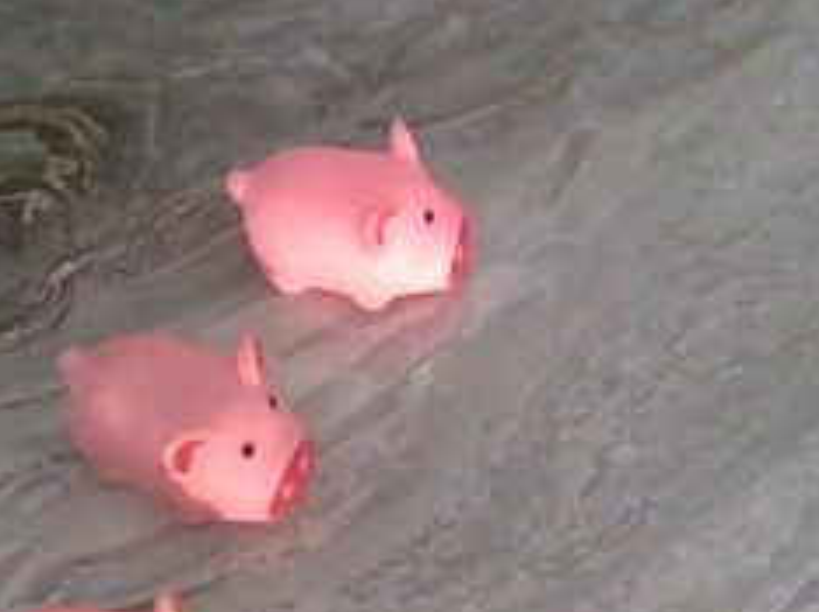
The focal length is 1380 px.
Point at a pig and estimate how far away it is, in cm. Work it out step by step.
Pixel: (358, 222)
Opposite edges: (254, 253), (448, 195)
Size in the image = sqrt((448 - 254)^2 + (253 - 195)^2) = 202 px
Actual size ≈ 4.2 cm
Distance = focal length * actual size / size in the image = 1380 * 4.2 / 202 = 28.7 cm
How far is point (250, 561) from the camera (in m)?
0.260
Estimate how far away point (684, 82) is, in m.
0.327
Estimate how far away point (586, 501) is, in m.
0.263
